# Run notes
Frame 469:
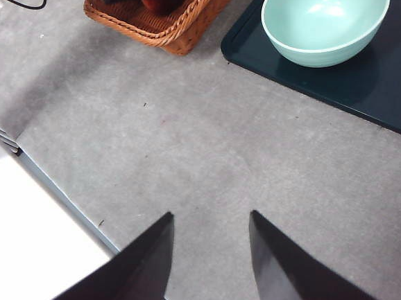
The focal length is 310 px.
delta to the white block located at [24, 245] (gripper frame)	left 226 mm, then down 178 mm, then forward 209 mm
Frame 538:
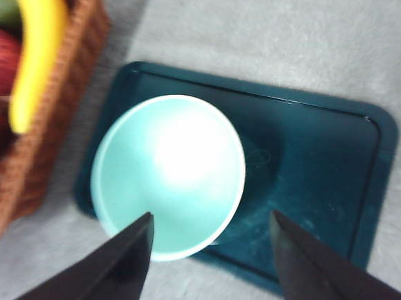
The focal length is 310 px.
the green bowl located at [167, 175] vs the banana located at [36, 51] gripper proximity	the green bowl
